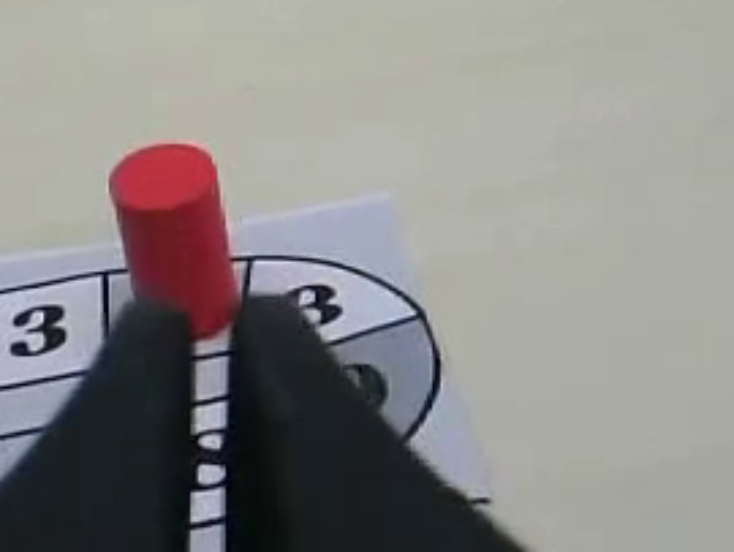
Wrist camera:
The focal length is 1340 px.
Q: Estimate how far from the lens pixel <409, 425> is. No need to be exact.
A: 399 mm.
Q: If you stretched a string from pixel <352, 368> straight to pixel <615, 343>, how long would it be? No need to be exact.
A: 78 mm.
Q: Determine whether pixel <352, 368> is located at a distance greater than 300 mm from the camera. Return a boolean.
A: True
Q: Order pixel <550, 259> and pixel <672, 520> by distance to the camera: which is closest?
A: Pixel <672, 520>.
Q: Tell me which of pixel <615, 343> and pixel <542, 112> sits nearer to the lens.
A: Pixel <615, 343>.
Q: Looking at this photo, what's the depth of pixel <452, 6>? No need to be exact.
A: 577 mm.
Q: Give an estimate of the distance between pixel <550, 259> and pixel <452, 6>. No need to be exact.
A: 168 mm.
Q: Roughly how far is pixel <409, 425> from pixel <542, 112> in the actual scene? No need to be exact.
A: 163 mm.
